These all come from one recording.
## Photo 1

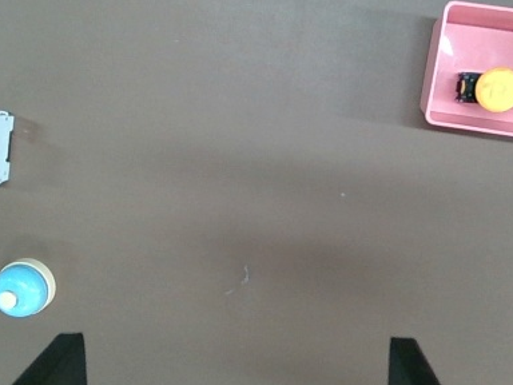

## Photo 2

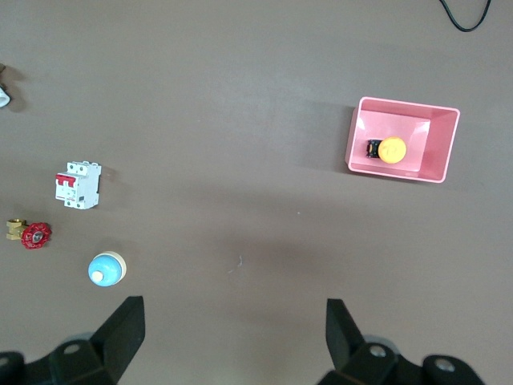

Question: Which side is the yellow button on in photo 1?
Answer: right

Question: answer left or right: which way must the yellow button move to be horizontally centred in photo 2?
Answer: left

